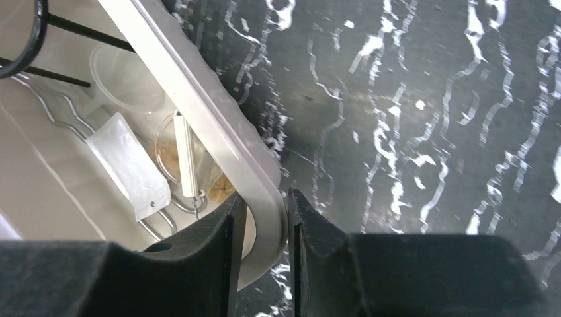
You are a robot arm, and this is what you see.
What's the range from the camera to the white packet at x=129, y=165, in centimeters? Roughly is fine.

~27 cm.

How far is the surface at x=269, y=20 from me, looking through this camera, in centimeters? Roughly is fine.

~25 cm.

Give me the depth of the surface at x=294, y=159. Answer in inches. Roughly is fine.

~11 in.

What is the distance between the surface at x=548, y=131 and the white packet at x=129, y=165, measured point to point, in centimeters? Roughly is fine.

~36 cm.

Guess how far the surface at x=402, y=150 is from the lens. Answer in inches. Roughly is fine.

~10 in.

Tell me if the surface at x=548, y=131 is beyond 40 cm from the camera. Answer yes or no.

No.

